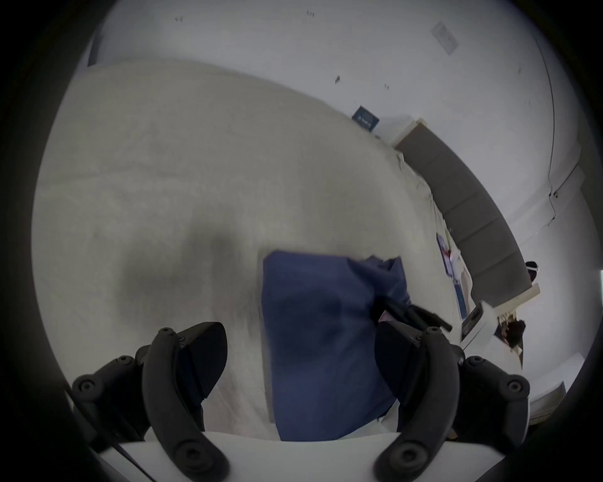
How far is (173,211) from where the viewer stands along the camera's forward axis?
14.7 centimetres

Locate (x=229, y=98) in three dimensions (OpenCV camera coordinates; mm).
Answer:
(-174, -344, 311)

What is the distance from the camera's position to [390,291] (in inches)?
7.82

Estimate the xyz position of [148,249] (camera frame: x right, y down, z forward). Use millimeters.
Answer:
(-136, 7, 119)

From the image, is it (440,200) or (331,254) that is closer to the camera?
(331,254)

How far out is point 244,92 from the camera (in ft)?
1.219

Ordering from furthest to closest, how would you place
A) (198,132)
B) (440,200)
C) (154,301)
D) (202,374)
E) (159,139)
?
1. (440,200)
2. (198,132)
3. (159,139)
4. (154,301)
5. (202,374)

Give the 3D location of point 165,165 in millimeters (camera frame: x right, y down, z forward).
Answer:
(-164, -92, 161)

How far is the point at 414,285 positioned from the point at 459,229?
561 millimetres

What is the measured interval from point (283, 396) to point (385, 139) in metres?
1.421

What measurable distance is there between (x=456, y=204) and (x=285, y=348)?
0.913 metres

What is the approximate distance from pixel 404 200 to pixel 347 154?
0.241 metres

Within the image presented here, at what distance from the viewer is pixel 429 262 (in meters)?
0.410

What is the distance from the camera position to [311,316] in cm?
17.0

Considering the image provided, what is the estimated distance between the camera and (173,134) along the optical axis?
186 mm

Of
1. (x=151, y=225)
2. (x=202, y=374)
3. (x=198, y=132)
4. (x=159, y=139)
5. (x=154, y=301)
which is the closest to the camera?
(x=202, y=374)

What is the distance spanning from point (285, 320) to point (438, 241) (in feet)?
2.062

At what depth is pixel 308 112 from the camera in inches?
19.88

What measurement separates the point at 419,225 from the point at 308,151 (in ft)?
1.319

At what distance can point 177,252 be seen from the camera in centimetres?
13.4

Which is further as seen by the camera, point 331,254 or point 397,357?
point 331,254

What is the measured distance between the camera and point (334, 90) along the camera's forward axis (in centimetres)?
76.3

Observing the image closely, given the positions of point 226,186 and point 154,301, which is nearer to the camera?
point 154,301
